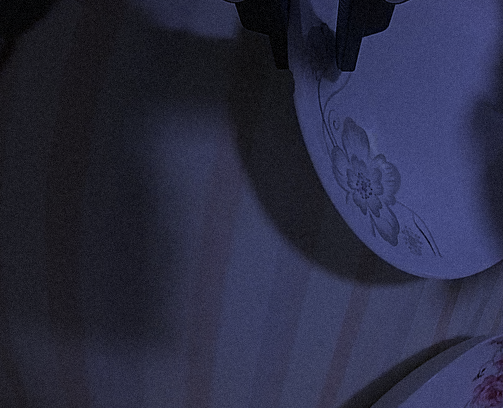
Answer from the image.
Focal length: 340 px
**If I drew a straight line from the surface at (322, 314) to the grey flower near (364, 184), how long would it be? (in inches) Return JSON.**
{"estimate_in": 2.9}

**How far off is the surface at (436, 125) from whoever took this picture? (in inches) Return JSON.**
{"estimate_in": 5.5}

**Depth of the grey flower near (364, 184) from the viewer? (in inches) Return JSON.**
{"estimate_in": 5.1}

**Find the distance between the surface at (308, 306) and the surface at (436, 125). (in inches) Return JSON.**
{"estimate_in": 4.2}

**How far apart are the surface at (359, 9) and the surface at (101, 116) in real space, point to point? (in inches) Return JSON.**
{"estimate_in": 3.8}

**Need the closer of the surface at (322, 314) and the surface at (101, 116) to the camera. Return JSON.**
{"estimate": "surface at (101, 116)"}

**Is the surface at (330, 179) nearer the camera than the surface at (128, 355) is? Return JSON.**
{"estimate": true}

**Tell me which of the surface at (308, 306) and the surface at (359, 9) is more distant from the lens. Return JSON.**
{"estimate": "surface at (308, 306)"}

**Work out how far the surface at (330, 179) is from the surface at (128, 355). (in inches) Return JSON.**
{"estimate_in": 4.8}

